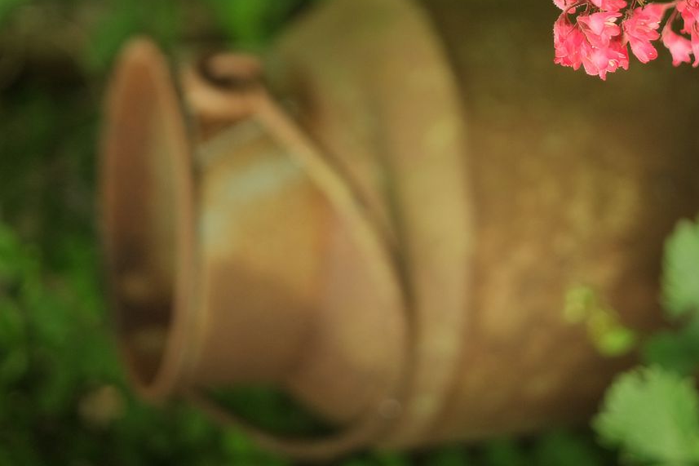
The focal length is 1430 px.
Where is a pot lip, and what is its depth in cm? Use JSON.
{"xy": [180, 163], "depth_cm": 66.1}
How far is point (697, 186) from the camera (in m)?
0.681
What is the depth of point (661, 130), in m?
0.680
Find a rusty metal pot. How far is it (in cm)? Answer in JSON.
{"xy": [419, 206], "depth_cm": 66.0}
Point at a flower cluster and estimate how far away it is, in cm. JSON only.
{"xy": [635, 20], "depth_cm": 43.6}
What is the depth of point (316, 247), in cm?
71.4
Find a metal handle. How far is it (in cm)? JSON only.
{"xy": [249, 98], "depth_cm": 67.1}
